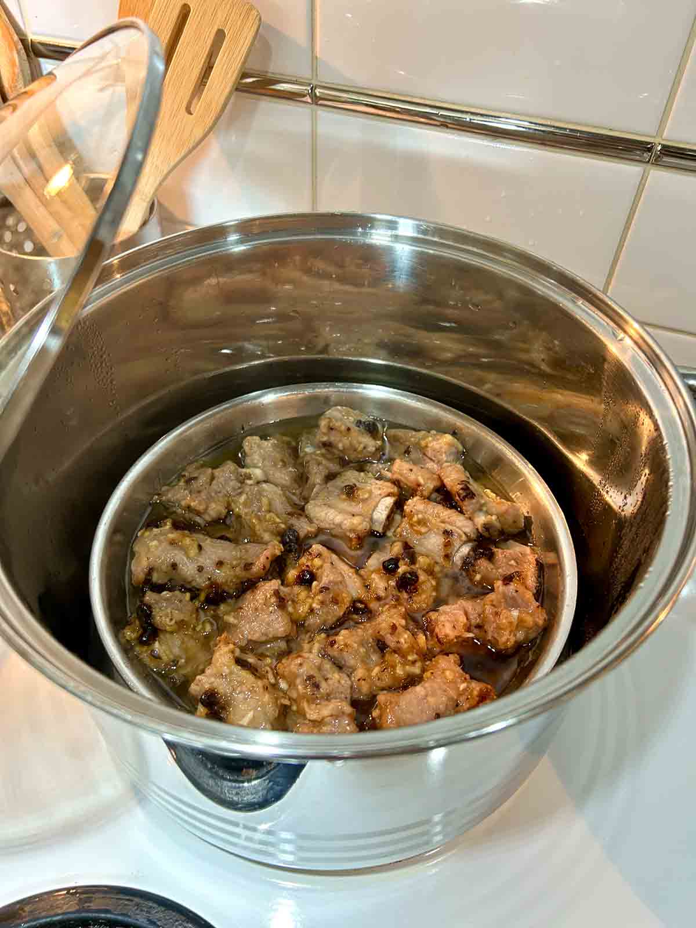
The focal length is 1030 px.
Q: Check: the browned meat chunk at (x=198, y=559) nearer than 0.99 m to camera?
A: Yes
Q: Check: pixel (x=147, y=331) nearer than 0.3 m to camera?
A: No
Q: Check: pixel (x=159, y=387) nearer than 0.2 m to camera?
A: No
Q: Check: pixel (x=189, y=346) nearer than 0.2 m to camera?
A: No
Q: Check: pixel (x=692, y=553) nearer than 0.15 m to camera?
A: No
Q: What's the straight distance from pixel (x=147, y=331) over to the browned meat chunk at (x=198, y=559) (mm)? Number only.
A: 110
